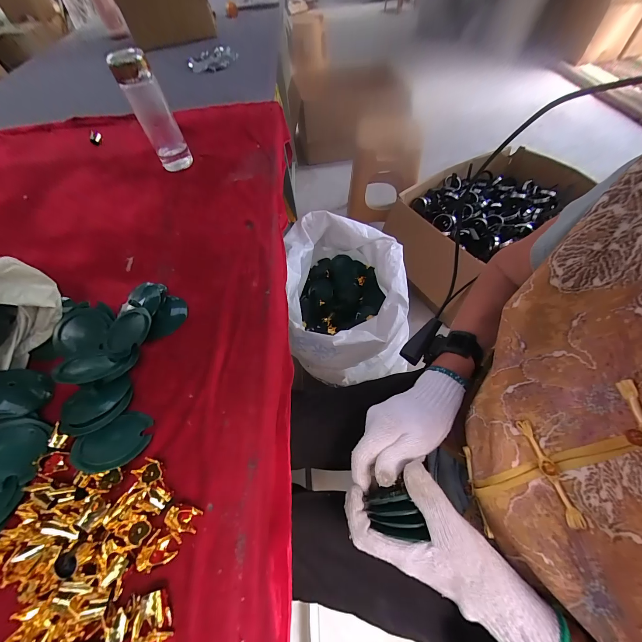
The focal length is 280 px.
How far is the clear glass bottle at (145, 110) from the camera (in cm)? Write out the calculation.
Edge pixels: (120, 49), (181, 170)
Actual size ≈ 28.1 cm
Size in pixels = √((181 - 120)² + (170 - 49)²) = 136 px
Distance = focal length · actual size / size in pixels = 280 · 28.1 / 136 = 57.9 cm
